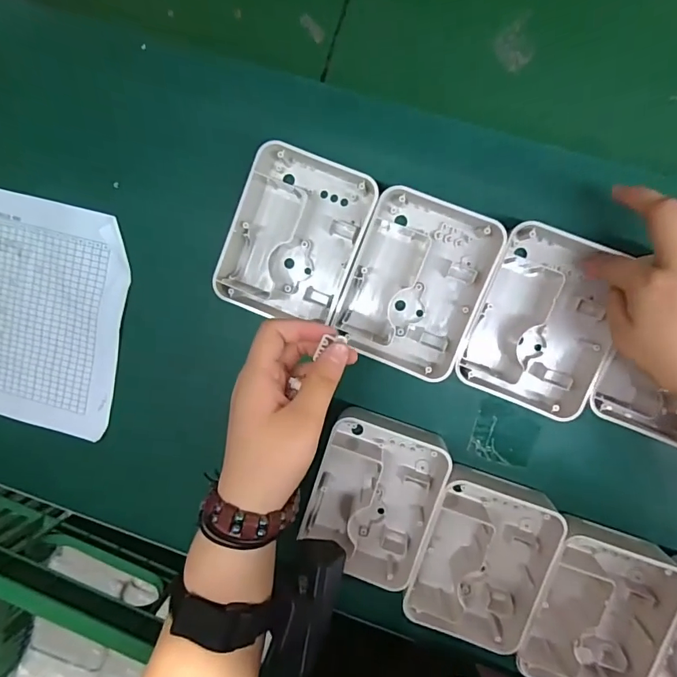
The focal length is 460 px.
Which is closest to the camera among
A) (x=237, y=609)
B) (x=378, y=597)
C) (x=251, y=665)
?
(x=237, y=609)

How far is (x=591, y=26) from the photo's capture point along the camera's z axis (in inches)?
14.17

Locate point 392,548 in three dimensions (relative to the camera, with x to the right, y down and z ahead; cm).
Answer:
(4.6, 17.8, 39.1)

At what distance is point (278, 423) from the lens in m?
0.255

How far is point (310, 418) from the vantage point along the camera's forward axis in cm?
25.9

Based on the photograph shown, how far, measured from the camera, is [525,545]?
0.390m

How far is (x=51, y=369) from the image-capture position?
1.416ft

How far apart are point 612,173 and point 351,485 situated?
0.332 metres

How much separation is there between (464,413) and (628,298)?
0.158 m

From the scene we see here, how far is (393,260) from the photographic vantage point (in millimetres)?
381

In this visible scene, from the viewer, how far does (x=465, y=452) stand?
39.5 cm

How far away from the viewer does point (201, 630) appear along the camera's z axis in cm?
24.6

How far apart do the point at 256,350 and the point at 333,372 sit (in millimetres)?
46

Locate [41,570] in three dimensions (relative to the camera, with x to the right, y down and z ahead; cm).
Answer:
(-26.8, 21.0, 41.7)

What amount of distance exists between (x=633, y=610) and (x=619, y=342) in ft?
0.842

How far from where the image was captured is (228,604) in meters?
0.251

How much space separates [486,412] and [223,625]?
0.253m

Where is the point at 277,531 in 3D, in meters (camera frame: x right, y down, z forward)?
(-0.033, 0.105, 0.251)

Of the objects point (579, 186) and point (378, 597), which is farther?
point (378, 597)

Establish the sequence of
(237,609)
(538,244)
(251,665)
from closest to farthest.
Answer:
(237,609)
(251,665)
(538,244)

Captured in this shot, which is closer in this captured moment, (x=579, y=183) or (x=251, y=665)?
(x=251, y=665)

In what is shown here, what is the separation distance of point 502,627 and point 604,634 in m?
0.089
